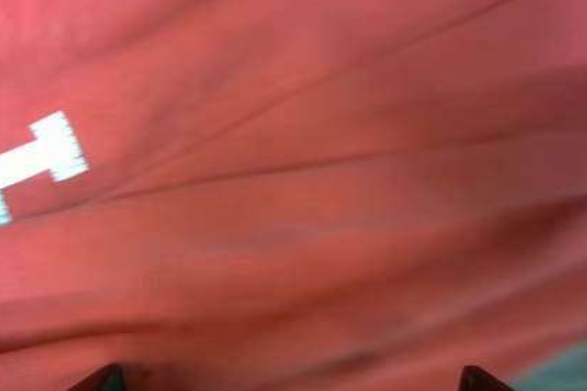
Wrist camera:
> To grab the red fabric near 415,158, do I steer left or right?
right
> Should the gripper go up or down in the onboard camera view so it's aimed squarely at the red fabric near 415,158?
up
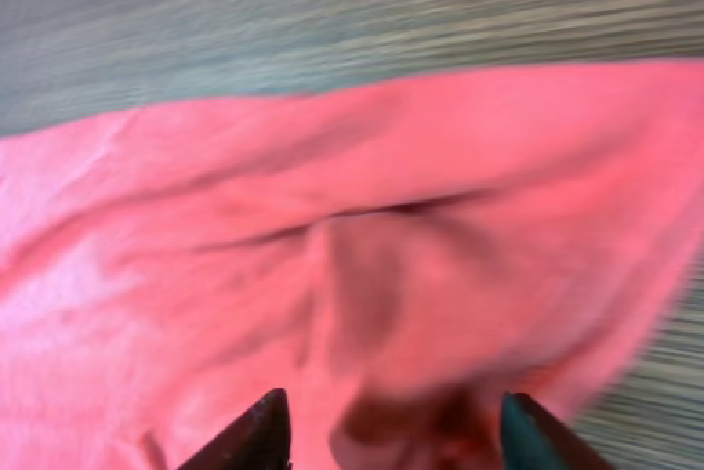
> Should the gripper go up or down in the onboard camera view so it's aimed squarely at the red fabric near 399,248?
up
